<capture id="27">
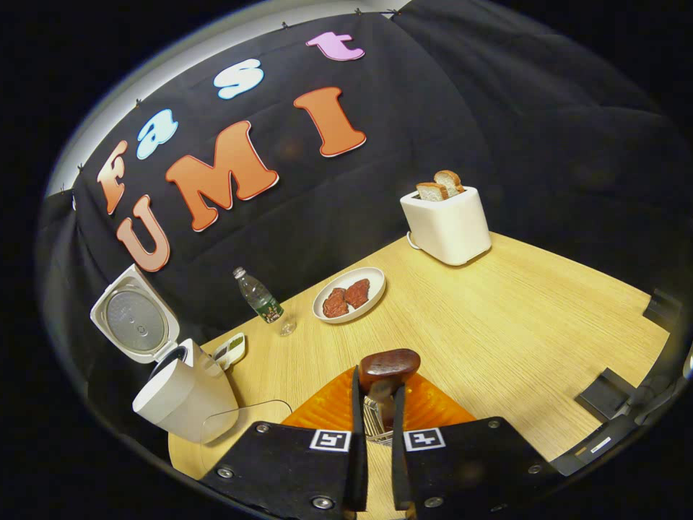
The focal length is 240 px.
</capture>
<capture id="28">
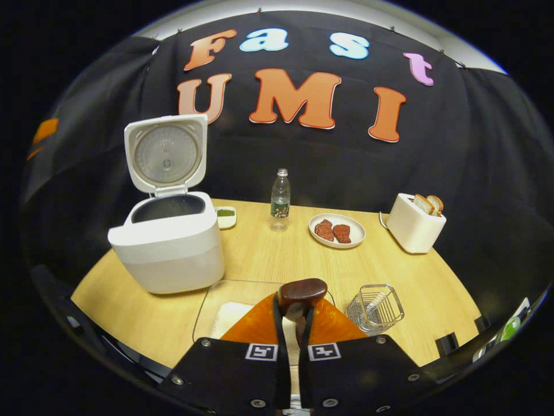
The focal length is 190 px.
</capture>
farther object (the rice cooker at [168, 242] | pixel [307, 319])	rice cooker at [168, 242]
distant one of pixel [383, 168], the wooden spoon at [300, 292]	pixel [383, 168]
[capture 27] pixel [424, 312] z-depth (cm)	37.5
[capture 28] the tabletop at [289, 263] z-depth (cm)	46.4
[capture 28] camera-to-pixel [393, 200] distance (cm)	74.5
